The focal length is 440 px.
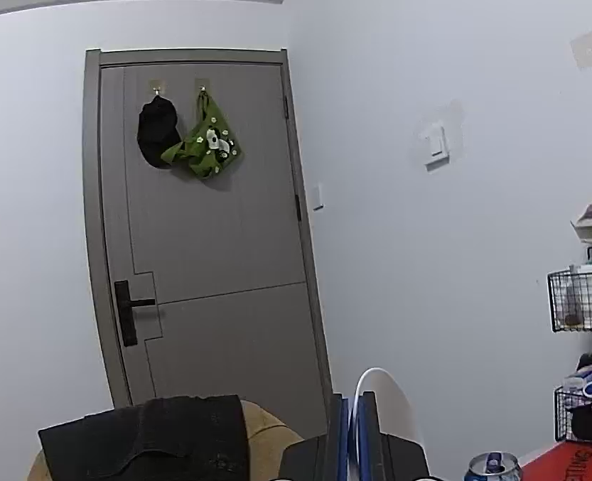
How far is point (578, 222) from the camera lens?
1.970 feet

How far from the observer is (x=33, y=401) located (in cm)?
133.1

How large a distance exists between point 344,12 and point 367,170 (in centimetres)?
60.5

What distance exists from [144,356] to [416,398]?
3.219 feet

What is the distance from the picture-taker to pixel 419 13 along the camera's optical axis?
1058 mm

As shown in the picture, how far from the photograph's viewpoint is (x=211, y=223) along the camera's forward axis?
66.39 inches

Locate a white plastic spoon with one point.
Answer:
(390, 400)

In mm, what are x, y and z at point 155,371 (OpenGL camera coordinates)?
(-537, -472, -1529)

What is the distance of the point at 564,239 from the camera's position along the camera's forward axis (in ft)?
2.395

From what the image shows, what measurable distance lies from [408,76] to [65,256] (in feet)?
4.259

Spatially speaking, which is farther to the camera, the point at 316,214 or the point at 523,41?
the point at 316,214

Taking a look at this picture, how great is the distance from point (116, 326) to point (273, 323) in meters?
0.622

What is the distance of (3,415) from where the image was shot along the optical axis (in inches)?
50.05

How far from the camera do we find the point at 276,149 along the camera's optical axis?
182.7 centimetres

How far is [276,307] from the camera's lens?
5.739 ft

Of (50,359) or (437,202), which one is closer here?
(437,202)

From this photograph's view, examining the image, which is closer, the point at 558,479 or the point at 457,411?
the point at 558,479

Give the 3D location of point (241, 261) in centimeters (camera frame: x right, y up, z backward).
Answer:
(-21.3, -7.8, -171.9)
